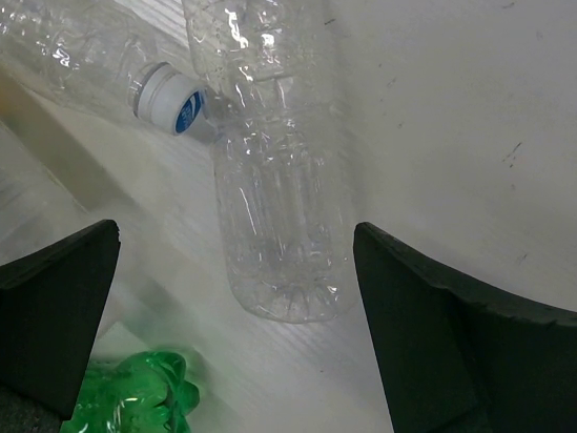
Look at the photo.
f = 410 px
[request] To drag the green bottle at (141,395) toward the centre of the photo, which way should it be pulled, right or left?
[reply] right
[request] Discarding the one that sits lower in the picture, which of the green bottle at (141,395) or the white cap at (171,97) is kept?
[reply] the white cap
[request] If this image were projected onto a see-through screen, is the white cap at (171,97) on the left or right for viewers behind the screen?
[reply] right
